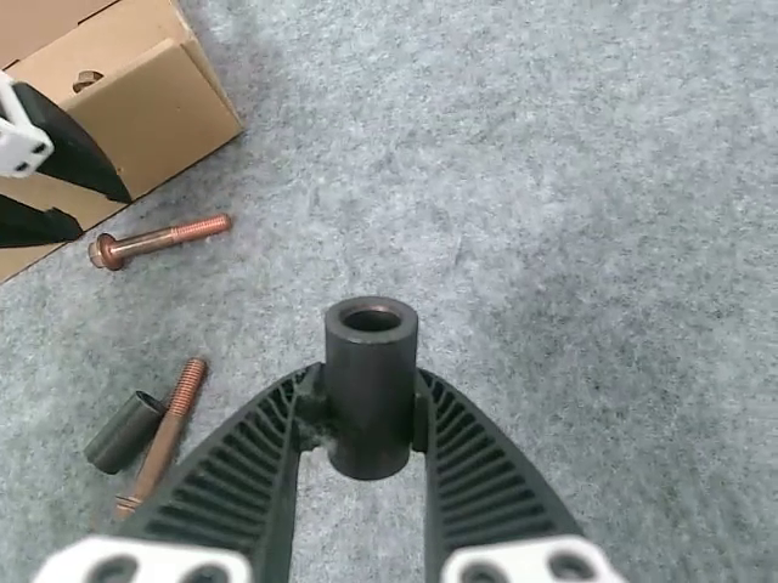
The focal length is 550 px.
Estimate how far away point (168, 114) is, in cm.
28.7
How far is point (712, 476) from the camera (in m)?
0.200
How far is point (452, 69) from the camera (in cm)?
30.4
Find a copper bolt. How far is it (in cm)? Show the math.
Pixel: (110, 252)
Edges: (89, 255), (210, 235)
Size in the image = sqrt((210 - 89)**2 + (255 - 235)**2) = 123 px
Real size ~ 6.2 cm
Distance from the camera = focal length * real size / size in the image = 550 * 6.2 / 123 = 27.7 cm
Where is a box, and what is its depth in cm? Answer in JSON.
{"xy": [158, 114], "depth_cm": 28.4}
